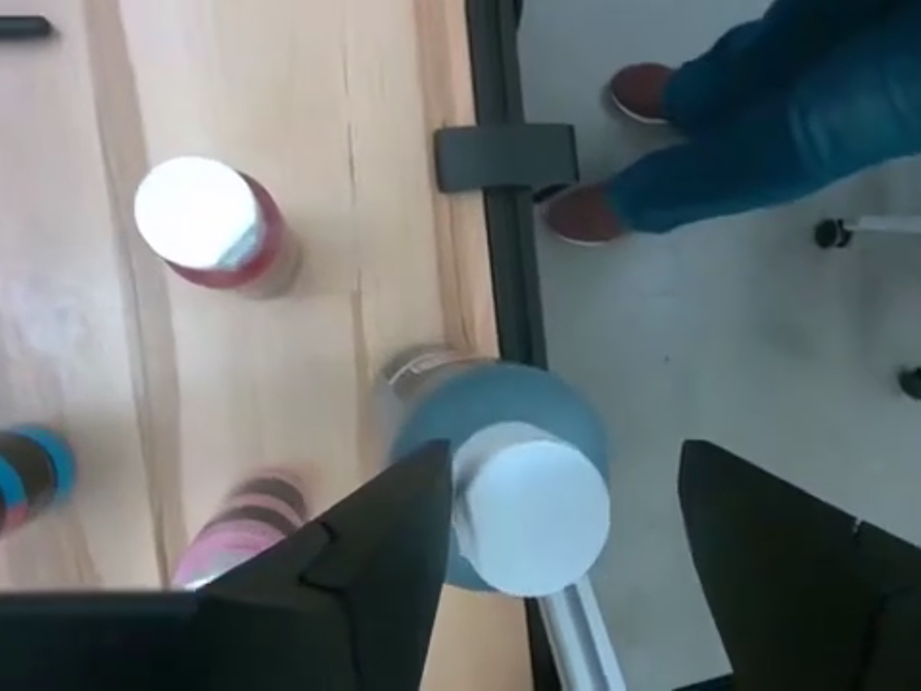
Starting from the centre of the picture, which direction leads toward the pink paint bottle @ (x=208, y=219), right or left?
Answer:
left
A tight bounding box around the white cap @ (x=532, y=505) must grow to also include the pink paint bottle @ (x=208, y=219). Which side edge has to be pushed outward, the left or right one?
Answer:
left
